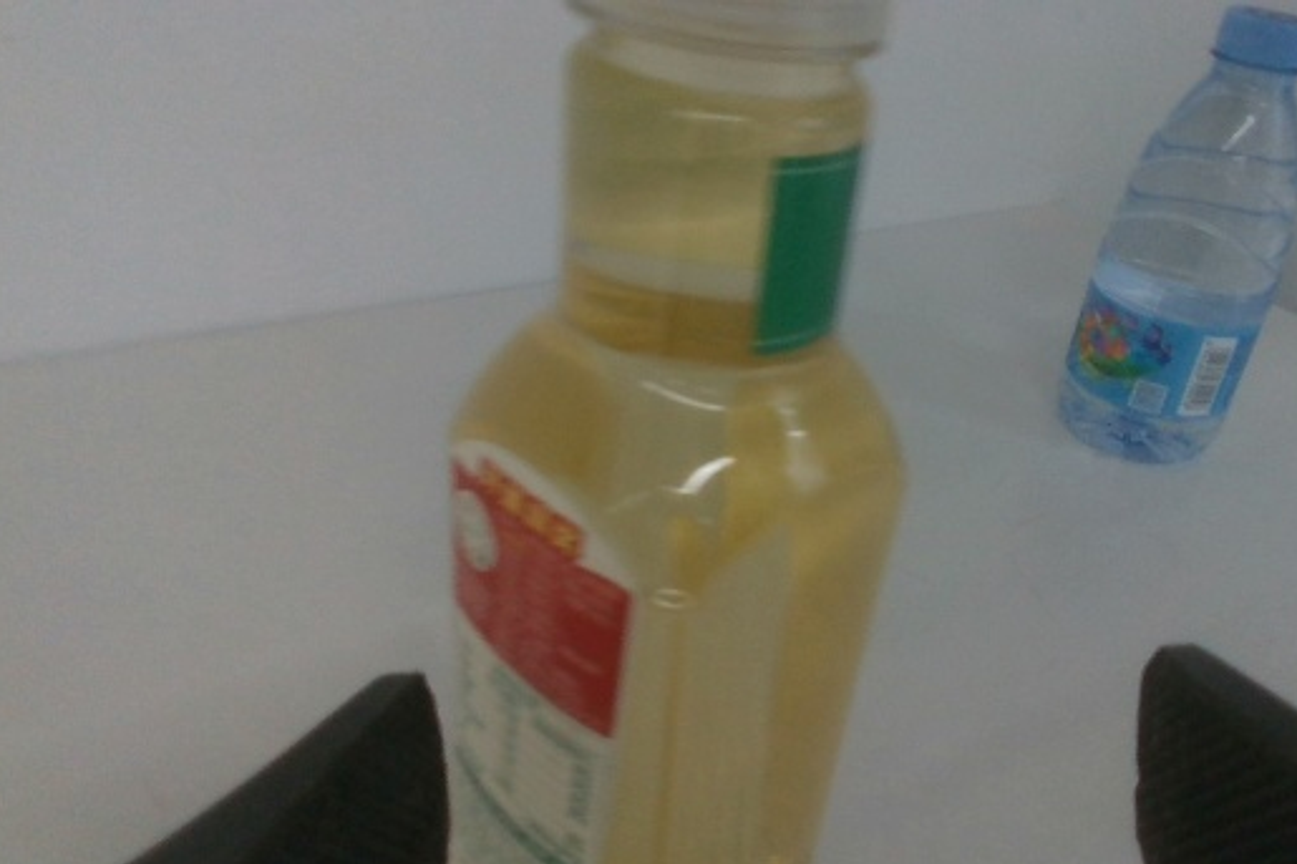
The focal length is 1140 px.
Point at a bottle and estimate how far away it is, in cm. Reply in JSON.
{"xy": [1197, 238], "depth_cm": 39.3}
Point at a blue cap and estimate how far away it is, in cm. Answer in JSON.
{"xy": [1265, 36], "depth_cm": 38.0}
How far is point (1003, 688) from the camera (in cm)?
34.6
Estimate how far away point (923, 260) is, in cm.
65.6
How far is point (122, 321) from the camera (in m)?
0.416
